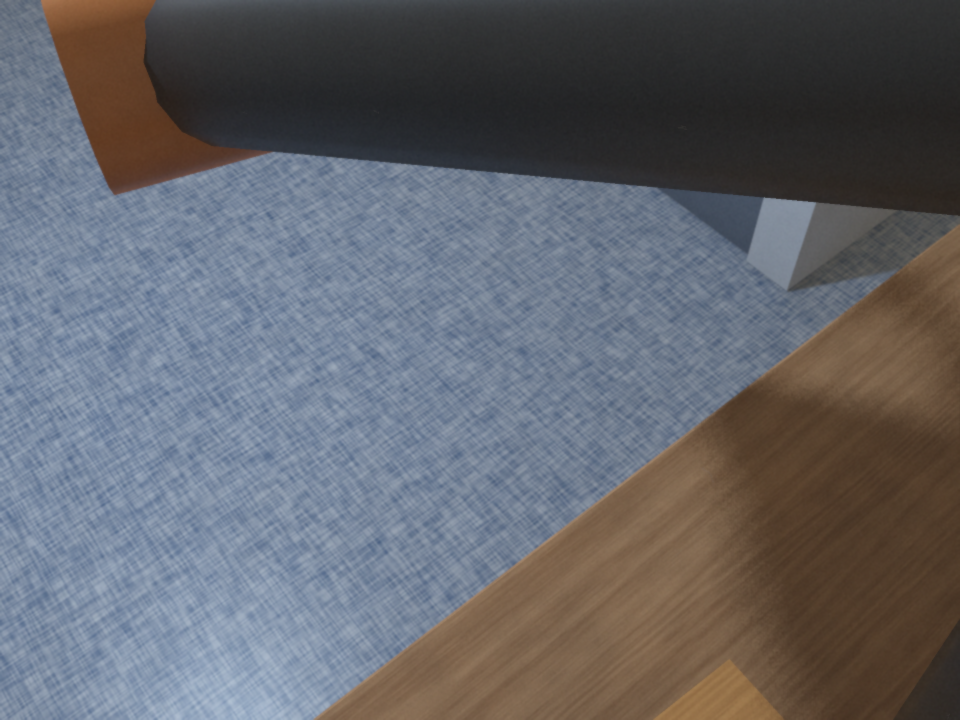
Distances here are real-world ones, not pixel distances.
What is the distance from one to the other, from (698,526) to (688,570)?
0.027 metres

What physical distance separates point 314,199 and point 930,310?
1.365 meters

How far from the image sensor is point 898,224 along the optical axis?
1777 mm

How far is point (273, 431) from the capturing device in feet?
5.035

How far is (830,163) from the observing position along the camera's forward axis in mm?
164

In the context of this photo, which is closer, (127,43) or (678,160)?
(678,160)

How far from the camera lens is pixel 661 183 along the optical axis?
0.681ft

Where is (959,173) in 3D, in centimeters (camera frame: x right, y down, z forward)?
(7.0, -2.7, 14.9)

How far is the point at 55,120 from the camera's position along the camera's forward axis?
1.985m

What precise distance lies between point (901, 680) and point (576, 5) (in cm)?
41.2

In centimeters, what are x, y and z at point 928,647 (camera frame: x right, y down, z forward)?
(21.7, 13.9, 49.7)

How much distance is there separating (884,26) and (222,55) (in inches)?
8.24

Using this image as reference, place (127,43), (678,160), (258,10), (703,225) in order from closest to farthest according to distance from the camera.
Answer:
(678,160), (258,10), (127,43), (703,225)

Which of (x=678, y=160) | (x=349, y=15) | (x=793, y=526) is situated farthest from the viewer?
(x=793, y=526)

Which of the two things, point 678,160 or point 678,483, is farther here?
point 678,483

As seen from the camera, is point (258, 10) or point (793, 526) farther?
point (793, 526)

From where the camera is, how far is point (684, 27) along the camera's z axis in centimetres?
17.0

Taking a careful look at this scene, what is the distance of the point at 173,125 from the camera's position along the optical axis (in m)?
0.358

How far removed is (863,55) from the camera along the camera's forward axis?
14.8 centimetres

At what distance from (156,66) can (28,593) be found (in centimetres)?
122.7

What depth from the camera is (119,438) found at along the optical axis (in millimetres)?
1531

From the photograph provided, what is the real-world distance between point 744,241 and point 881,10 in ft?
5.362

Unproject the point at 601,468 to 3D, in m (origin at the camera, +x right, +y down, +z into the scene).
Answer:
(0.176, 0.157, 1.486)
